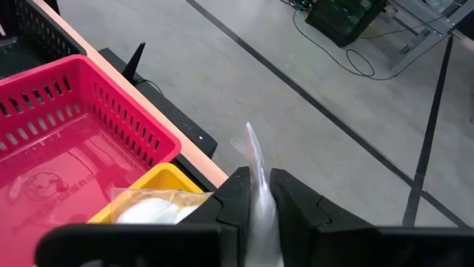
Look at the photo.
Distance of the white sachet at 255,178 from the lens? No need to be exact.
Roughly 0.10 m

